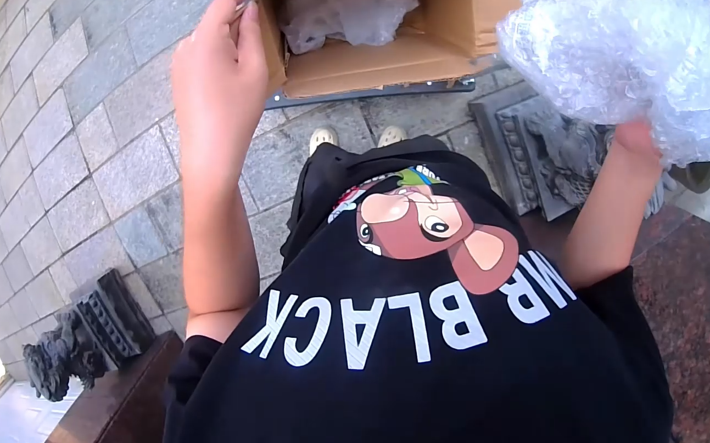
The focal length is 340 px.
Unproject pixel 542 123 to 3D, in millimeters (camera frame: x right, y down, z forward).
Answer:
(599, -306, 931)

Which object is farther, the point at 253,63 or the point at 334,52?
the point at 334,52

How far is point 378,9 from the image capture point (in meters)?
0.351

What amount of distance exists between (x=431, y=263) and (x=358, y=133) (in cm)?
122.7

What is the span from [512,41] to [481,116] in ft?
4.152

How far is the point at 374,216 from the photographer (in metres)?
0.331

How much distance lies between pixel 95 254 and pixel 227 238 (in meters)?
2.082

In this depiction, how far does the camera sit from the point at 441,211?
1.085 ft

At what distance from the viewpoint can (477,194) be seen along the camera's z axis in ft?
1.389

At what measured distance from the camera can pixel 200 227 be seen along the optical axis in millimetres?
268

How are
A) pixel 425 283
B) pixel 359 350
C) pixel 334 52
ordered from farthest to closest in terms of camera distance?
pixel 334 52, pixel 425 283, pixel 359 350

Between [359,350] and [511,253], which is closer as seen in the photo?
[359,350]

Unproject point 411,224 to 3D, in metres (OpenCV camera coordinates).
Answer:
(0.053, 0.003, 0.317)

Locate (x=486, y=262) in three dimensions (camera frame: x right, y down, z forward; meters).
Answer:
(0.102, 0.033, 0.250)

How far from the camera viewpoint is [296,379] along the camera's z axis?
0.208 m

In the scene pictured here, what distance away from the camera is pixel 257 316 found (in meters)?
0.255

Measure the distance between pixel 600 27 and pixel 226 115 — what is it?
0.792 ft

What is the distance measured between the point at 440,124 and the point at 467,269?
1276 mm

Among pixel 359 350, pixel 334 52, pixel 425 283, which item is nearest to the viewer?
pixel 359 350

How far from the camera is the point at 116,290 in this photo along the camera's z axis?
5.367 ft

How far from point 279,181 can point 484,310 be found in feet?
4.593

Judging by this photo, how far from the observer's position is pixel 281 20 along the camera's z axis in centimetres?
35.0
